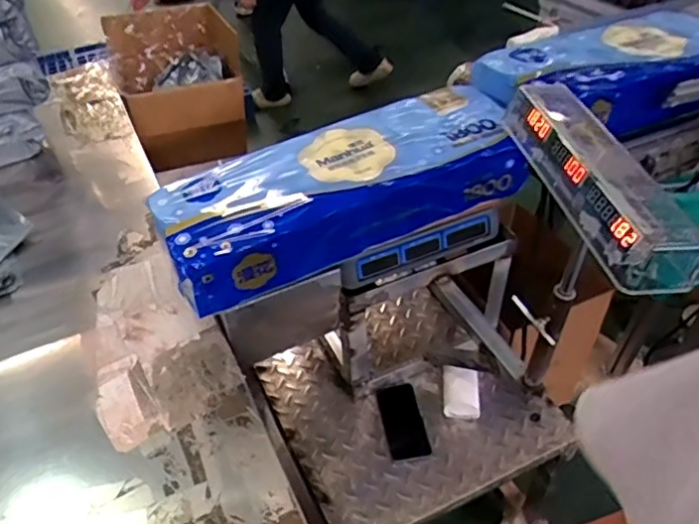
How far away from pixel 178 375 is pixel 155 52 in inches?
48.51

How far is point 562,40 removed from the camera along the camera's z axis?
1174 millimetres

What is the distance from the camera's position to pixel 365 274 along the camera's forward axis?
3.320ft

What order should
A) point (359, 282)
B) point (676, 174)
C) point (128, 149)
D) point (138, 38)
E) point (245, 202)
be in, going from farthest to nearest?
1. point (138, 38)
2. point (128, 149)
3. point (676, 174)
4. point (359, 282)
5. point (245, 202)

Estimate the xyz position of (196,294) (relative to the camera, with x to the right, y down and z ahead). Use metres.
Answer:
(-0.223, 0.047, 0.837)

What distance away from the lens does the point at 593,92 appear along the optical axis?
98.9 centimetres

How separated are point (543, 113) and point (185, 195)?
21.03 inches

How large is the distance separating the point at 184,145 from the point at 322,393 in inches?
41.71

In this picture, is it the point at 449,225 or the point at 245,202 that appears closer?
the point at 245,202

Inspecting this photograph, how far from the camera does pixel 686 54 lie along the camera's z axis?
1149mm

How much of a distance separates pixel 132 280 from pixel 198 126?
91.8 cm

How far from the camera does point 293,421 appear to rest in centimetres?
117.7

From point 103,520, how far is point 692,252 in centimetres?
72.2

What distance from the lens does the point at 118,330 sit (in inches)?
37.77

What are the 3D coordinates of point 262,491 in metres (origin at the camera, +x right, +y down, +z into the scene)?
(-0.113, 0.297, 0.752)

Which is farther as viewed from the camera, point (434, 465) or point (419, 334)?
point (419, 334)

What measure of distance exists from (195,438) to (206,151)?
50.90 inches

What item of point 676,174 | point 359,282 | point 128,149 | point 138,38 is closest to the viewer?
point 359,282

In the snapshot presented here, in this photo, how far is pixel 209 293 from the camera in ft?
2.765

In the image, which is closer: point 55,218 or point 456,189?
point 456,189

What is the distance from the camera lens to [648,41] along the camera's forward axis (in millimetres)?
1218

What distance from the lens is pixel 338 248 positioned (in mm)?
953

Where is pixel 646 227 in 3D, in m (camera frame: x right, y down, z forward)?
(0.260, -0.030, 0.536)
